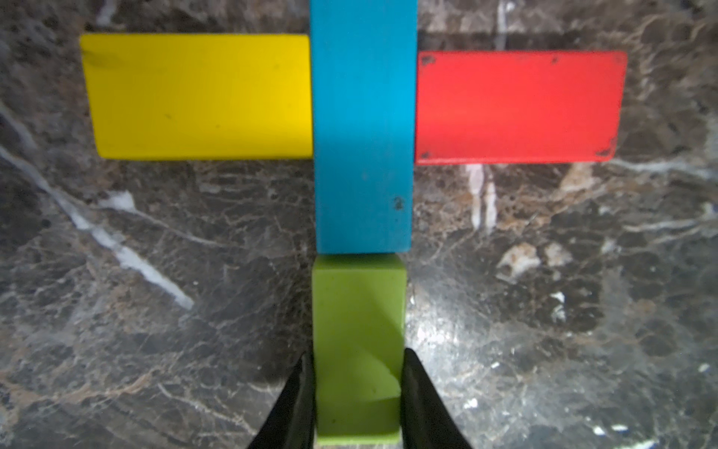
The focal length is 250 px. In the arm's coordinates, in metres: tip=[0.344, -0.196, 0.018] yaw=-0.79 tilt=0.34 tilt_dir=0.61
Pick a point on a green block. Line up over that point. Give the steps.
Green block: pixel (359, 296)
Spot straight below the gripper: (353, 360)
Gap right in the image ≈ 0.002 m
Gap up in the image ≈ 0.029 m
Image right, in the arm's axes = (cos(yaw), sin(yaw)) = (cos(-0.79), sin(-0.79)) = (0.704, -0.710)
Image up, in the arm's axes = (-sin(yaw), cos(yaw)) = (0.710, 0.704)
Move = gap right × image right + gap up × image up = 0.002 × (0.704, -0.710) + 0.029 × (0.710, 0.704) = (0.022, 0.019) m
New position = tip + move = (0.344, -0.196) + (0.022, 0.019) = (0.366, -0.177) m
Distance to move = √(0.022² + 0.019²) = 0.029 m
Already lined up (within 0.02 m)? 0.029 ≥ 0.02, so no
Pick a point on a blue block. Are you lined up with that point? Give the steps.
Blue block: pixel (363, 128)
Spot straight below the gripper: (353, 360)
Gap right in the image ≈ 0.003 m
Gap up in the image ≈ 0.077 m
Image right, in the arm's axes = (cos(yaw), sin(yaw)) = (cos(-0.79), sin(-0.79)) = (0.704, -0.710)
Image up, in the arm's axes = (-sin(yaw), cos(yaw)) = (0.710, 0.704)
Move = gap right × image right + gap up × image up = 0.003 × (0.704, -0.710) + 0.077 × (0.710, 0.704) = (0.057, 0.052) m
New position = tip + move = (0.344, -0.196) + (0.057, 0.052) = (0.401, -0.144) m
Distance to move = √(0.057² + 0.052²) = 0.077 m
Lined up (within 0.02 m)? 0.077 ≥ 0.02, so no
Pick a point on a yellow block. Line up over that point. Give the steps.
Yellow block: pixel (198, 97)
Spot straight below the gripper: (353, 360)
Gap right in the image ≈ -0.042 m
Gap up in the image ≈ 0.084 m
Image right, in the arm's axes = (cos(yaw), sin(yaw)) = (cos(-0.79), sin(-0.79)) = (0.704, -0.710)
Image up, in the arm's axes = (-sin(yaw), cos(yaw)) = (0.710, 0.704)
Move = gap right × image right + gap up × image up = -0.042 × (0.704, -0.710) + 0.084 × (0.710, 0.704) = (0.030, 0.089) m
New position = tip + move = (0.344, -0.196) + (0.030, 0.089) = (0.374, -0.107) m
Distance to move = √(0.030² + 0.089²) = 0.094 m
Already lined up (within 0.02 m)? 0.094 ≥ 0.02, so no
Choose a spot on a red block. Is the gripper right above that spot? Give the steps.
Red block: pixel (516, 107)
Spot straight below the gripper: (353, 360)
Gap right in the image ≈ 0.048 m
Gap up in the image ≈ 0.082 m
Image right, in the arm's axes = (cos(yaw), sin(yaw)) = (cos(-0.79), sin(-0.79)) = (0.704, -0.710)
Image up, in the arm's axes = (-sin(yaw), cos(yaw)) = (0.710, 0.704)
Move = gap right × image right + gap up × image up = 0.048 × (0.704, -0.710) + 0.082 × (0.710, 0.704) = (0.092, 0.024) m
New position = tip + move = (0.344, -0.196) + (0.092, 0.024) = (0.436, -0.172) m
Distance to move = √(0.092² + 0.024²) = 0.095 m
Lined up (within 0.02 m)? 0.095 ≥ 0.02, so no
